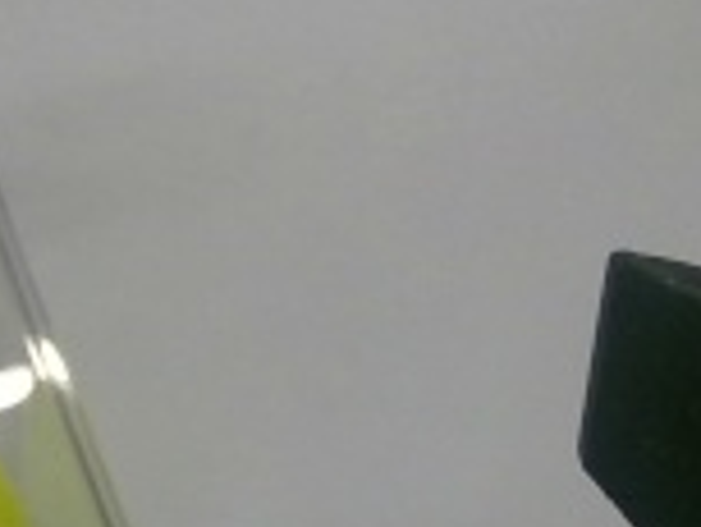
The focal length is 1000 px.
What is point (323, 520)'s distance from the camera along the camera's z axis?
0.229 meters

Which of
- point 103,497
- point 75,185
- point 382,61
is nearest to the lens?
point 103,497

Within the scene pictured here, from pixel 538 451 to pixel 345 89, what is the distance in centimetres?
10.8

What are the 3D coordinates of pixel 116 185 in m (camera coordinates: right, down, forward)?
(-0.057, -0.019, 0.237)

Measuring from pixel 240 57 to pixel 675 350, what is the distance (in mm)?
189

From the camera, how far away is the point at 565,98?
0.315 m

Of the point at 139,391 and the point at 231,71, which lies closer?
the point at 139,391

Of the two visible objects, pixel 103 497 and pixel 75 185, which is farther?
pixel 75 185

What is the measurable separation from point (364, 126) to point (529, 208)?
5.2 cm

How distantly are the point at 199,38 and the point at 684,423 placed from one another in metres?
0.195

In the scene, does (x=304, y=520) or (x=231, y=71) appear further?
(x=231, y=71)

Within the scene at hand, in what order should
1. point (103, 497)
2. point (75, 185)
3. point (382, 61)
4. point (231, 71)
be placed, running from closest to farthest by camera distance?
point (103, 497) → point (75, 185) → point (231, 71) → point (382, 61)

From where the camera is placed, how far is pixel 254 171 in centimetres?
25.6

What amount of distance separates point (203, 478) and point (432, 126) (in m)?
0.123

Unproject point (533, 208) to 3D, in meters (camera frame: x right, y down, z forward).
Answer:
(0.049, -0.015, 0.293)

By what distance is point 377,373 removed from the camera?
0.820 feet

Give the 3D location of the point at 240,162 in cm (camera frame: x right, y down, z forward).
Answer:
(-2.8, -2.6, 25.5)

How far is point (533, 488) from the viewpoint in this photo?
0.846 ft

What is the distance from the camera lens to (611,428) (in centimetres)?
11.1

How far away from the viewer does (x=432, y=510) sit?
243 millimetres

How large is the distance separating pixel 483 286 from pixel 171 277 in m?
0.086

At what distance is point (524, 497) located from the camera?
25.5cm

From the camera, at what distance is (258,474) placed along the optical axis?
0.226 m
